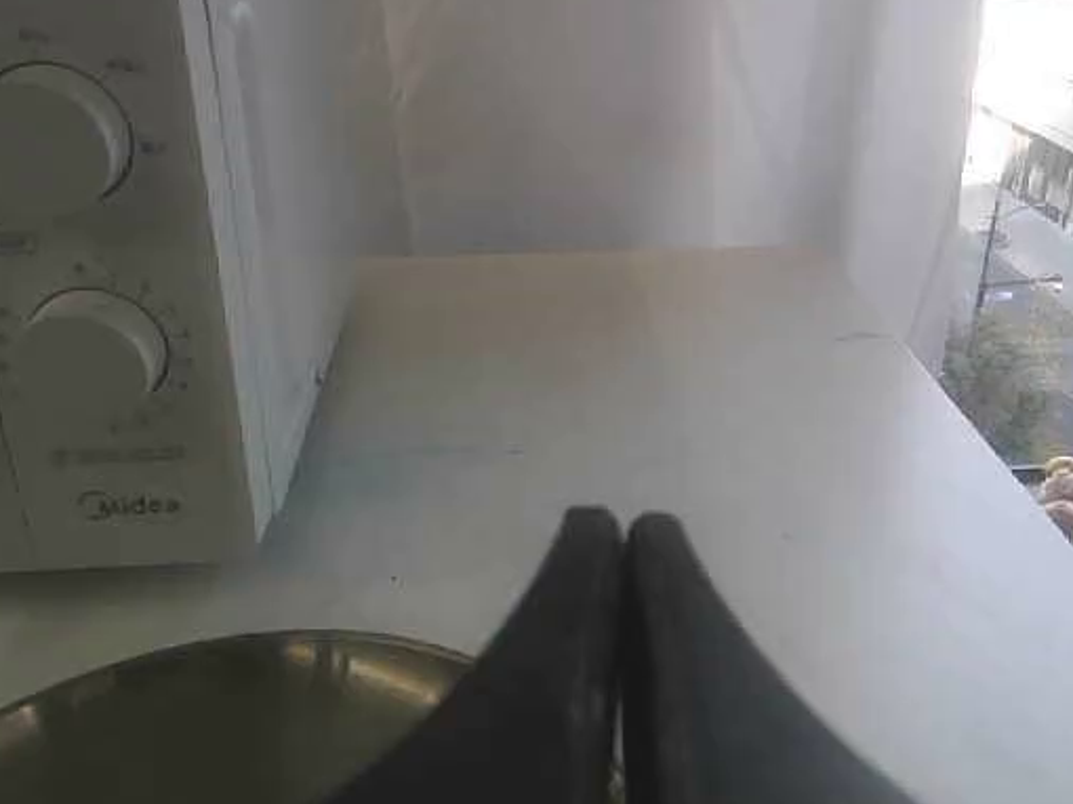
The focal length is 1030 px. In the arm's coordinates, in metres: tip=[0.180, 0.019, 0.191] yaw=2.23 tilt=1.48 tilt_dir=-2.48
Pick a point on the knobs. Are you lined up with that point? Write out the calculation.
Knobs: at (38, 139)
Going straight down, the gripper lands: below the picture
Offset right in the picture ≈ -0.181 m
Offset up in the picture ≈ 0.227 m
Picture right, in the arm's axes = (cos(yaw), sin(yaw)) = (cos(2.23), sin(2.23)) = (-0.612, 0.790)
Picture up, in the arm's axes = (-sin(yaw), cos(yaw)) = (-0.790, -0.612)
Move = offset right × picture right + offset up × picture up = -0.181 × (-0.612, 0.790) + 0.227 × (-0.790, -0.612) = (-0.069, -0.282) m
New position = tip + move = (0.180, 0.019) + (-0.069, -0.282) = (0.111, -0.263) m
Length of the move = √((-0.069)² + (-0.282)²) = 0.290 m
Lined up (within 0.02 m)? 0.290 ≥ 0.02, so no
